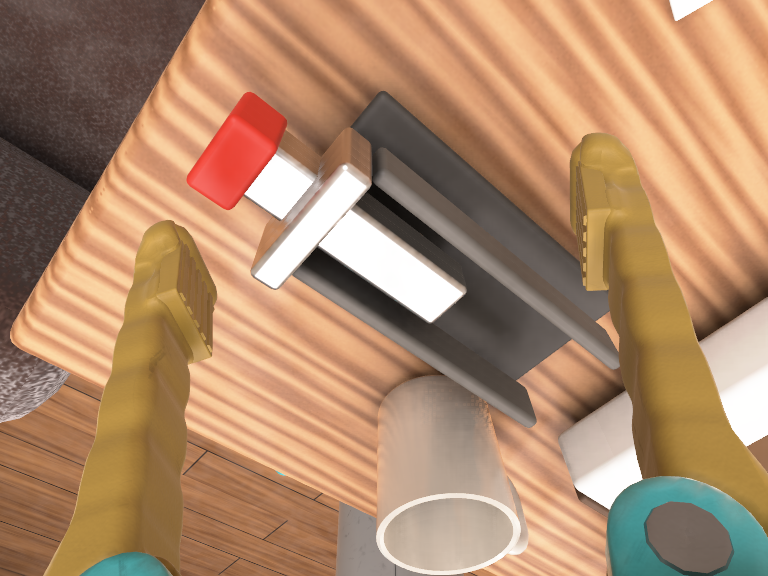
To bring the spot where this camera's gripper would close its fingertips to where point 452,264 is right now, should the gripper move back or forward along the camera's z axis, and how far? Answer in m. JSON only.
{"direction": "forward", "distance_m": 0.072}

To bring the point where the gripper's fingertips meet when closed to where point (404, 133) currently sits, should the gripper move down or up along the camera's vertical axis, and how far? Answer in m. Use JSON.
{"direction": "up", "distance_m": 0.050}

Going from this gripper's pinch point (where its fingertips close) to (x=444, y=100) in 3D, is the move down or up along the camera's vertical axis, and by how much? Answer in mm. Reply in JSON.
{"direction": "up", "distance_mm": 67}

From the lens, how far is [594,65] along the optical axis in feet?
0.81

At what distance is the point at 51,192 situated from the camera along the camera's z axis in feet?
1.99

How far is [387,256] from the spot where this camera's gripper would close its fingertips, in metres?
0.05

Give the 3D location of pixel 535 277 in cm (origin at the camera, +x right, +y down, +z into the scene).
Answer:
(7.2, -0.5, 25.7)

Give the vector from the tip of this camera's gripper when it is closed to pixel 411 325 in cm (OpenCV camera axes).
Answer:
(1.4, 4.0, 8.9)

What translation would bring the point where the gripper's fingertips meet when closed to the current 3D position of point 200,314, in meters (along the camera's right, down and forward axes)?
(-0.053, 0.029, -0.017)

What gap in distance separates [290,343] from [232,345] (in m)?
0.04

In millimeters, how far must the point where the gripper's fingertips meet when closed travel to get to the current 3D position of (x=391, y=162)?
53

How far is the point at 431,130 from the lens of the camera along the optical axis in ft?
0.86

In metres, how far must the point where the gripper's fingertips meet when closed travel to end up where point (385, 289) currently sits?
0.07

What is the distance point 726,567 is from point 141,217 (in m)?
0.29

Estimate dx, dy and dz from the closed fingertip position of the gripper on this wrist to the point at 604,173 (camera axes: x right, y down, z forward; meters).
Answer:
(0.061, -0.010, -0.030)

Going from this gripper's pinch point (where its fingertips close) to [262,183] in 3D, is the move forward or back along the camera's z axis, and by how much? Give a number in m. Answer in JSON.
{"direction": "forward", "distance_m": 0.032}

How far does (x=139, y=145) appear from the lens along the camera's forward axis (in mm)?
264

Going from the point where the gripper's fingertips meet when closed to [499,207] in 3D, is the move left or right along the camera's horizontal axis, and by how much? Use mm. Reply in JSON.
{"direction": "right", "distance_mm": 59}

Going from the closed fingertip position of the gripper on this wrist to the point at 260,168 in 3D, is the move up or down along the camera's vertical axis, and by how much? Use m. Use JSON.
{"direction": "up", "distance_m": 0.022}

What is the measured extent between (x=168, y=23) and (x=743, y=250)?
1.913ft
